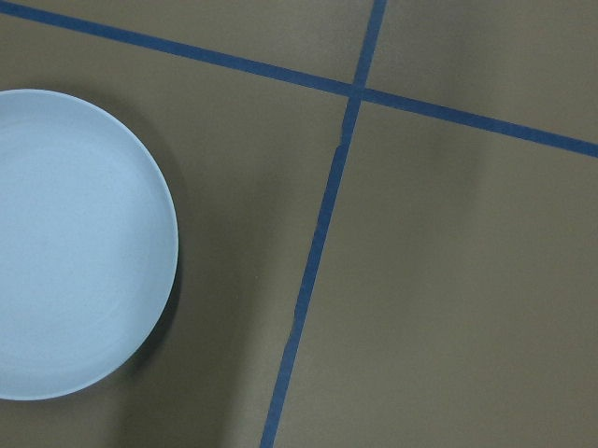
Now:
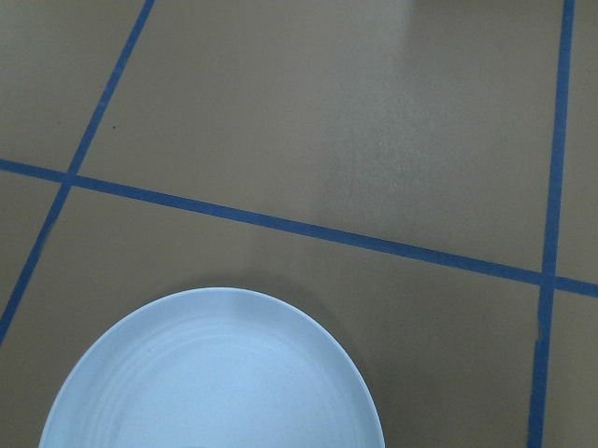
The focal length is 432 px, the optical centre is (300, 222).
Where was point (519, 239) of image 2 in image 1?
[336, 51]
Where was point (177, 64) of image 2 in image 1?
out of view
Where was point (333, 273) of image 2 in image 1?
[156, 83]
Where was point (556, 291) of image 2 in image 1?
[362, 102]
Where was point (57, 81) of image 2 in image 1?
out of view
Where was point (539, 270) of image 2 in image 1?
[351, 82]
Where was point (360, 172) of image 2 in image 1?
out of view
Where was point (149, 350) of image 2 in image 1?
out of view
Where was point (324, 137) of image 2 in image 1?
out of view
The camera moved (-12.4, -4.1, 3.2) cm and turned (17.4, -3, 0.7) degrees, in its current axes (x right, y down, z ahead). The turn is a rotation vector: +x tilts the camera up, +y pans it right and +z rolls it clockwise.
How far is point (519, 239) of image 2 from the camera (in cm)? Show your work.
Match in image 1: (336, 51)
Lens distortion: small
Corrected for the turn = (336, 51) rotated by (-17.4, 3, -0.7) degrees = (355, 189)
Shift in x = 355 - 519 = -164 px
Pixels from centre = 355 - 300 = 55 px
Depth = (focal length * move right - pixels from centre * move ahead) / shift = (432 * (-12.4) - 55 * 3.2) / (-164) = (-5356.8 - 176) / (-164) = -5532.8 / (-164) = 33.7 cm
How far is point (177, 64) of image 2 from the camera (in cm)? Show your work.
Match in image 1: out of view, so can't triangulate
Depth by eye: about 40.9 cm
